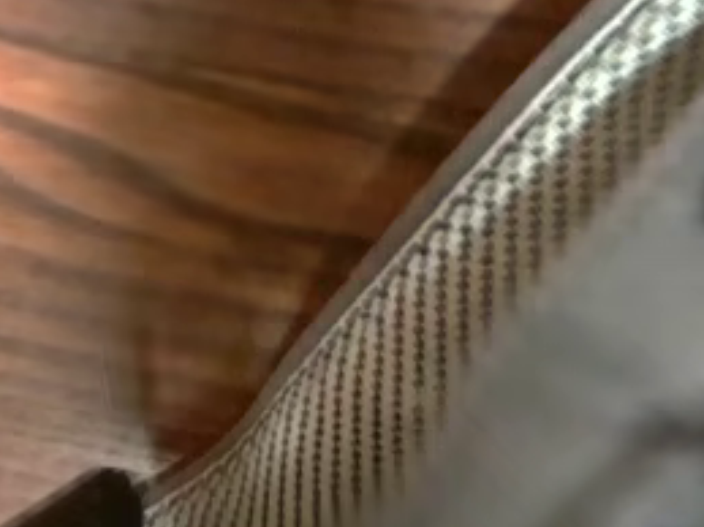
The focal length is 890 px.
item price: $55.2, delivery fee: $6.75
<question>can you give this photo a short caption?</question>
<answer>textured silvery edge, close up</answer>
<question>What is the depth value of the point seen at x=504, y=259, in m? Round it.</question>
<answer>It's about 0.08 metres away.</answer>
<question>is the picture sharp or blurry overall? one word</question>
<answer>blurry</answer>
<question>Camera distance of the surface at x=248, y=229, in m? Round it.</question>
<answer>0.10 metres, roughly.</answer>
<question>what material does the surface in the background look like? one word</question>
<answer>wood</answer>
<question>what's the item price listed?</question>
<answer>$55.2</answer>
